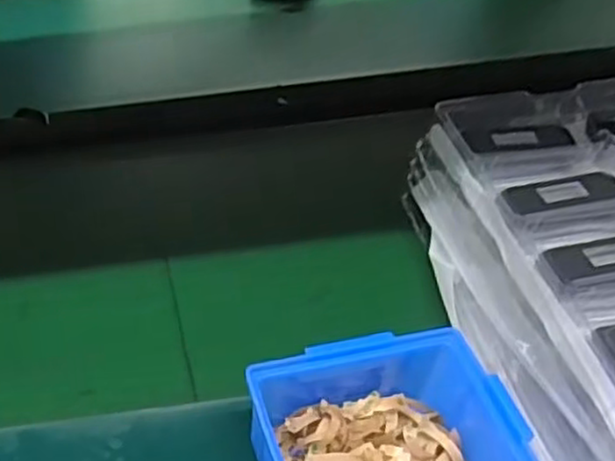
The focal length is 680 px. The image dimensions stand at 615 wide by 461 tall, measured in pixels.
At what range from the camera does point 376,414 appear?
15.32 inches

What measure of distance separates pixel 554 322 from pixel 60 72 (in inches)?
26.01

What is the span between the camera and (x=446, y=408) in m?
0.404

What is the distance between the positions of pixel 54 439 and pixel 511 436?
249mm

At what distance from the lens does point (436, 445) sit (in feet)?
1.212

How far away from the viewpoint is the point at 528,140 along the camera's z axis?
0.536m

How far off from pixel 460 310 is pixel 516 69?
0.338 m

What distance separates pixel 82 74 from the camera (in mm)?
846

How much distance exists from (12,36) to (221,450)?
626 millimetres

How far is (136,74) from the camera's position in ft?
2.784

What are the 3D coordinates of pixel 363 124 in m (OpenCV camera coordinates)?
(0.043, -0.090, 0.654)

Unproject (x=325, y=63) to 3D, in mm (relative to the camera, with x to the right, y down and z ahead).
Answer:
(11, -185, 845)

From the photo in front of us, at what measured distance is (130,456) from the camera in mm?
374

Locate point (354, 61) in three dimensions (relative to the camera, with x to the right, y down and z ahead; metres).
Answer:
(0.045, -0.187, 0.858)

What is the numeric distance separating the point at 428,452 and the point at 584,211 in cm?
20.0

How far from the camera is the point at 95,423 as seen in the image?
38.7 cm

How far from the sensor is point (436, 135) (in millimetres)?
528
